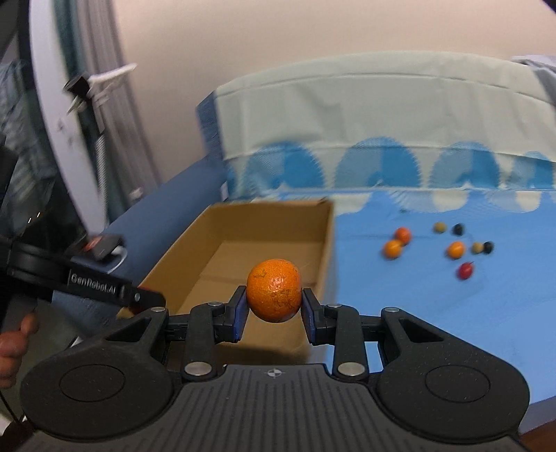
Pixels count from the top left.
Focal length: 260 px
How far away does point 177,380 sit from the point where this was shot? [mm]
about 54 mm

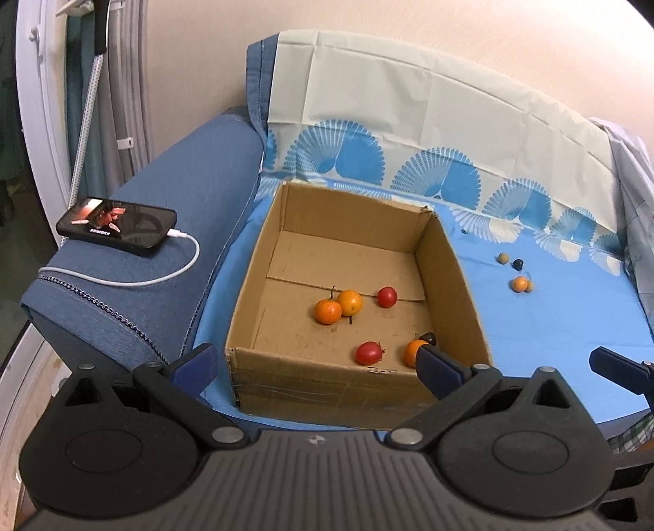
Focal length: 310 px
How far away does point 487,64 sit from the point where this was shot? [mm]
about 667 mm

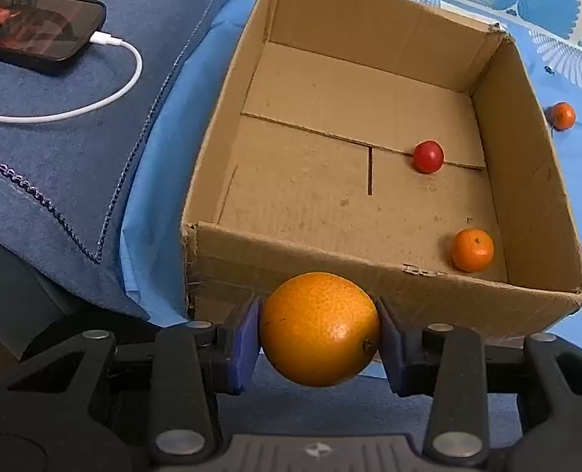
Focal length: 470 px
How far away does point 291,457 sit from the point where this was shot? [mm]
about 61 mm

